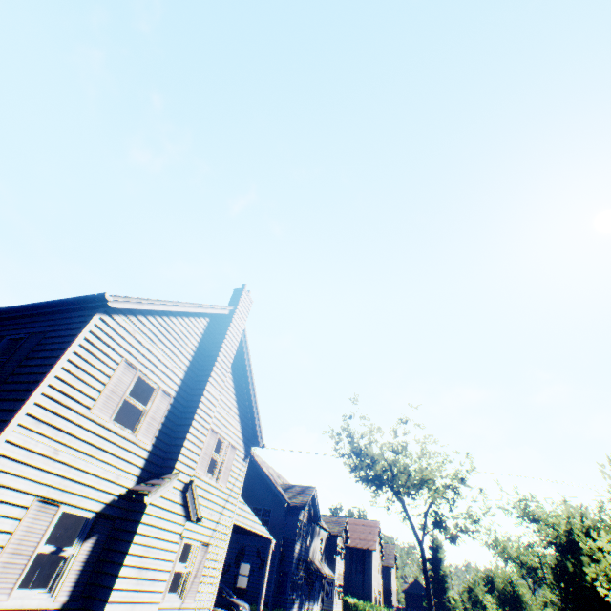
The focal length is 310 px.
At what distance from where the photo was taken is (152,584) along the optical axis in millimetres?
8383

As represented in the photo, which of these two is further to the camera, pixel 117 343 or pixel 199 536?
pixel 199 536

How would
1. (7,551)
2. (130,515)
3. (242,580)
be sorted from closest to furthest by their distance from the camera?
1. (7,551)
2. (130,515)
3. (242,580)

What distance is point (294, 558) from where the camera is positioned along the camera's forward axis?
24.4 metres

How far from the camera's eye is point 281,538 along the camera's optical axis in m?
24.9

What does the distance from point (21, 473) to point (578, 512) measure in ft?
59.0

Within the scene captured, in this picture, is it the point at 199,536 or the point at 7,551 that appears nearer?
the point at 7,551

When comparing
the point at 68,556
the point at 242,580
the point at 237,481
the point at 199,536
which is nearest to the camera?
the point at 68,556

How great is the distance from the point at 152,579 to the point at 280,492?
20431mm

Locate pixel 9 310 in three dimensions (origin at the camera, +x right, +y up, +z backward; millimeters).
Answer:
(-8854, -157, -9125)

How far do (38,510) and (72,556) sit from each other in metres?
1.60

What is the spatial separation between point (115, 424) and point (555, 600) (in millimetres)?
16768

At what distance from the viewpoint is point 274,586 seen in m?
23.0

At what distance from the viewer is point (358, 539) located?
47.0 meters

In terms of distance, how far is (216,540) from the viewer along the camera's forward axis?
39.4 feet

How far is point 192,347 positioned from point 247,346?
346cm

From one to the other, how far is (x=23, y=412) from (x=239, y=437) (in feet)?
30.0

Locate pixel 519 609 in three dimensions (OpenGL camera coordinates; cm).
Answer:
(1522, -2159, -2169)

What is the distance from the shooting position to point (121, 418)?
12.5 m

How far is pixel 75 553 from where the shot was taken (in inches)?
283

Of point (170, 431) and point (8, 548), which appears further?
point (170, 431)

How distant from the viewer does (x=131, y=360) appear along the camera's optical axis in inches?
360

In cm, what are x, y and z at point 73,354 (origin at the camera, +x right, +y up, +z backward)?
(-576, -122, -757)
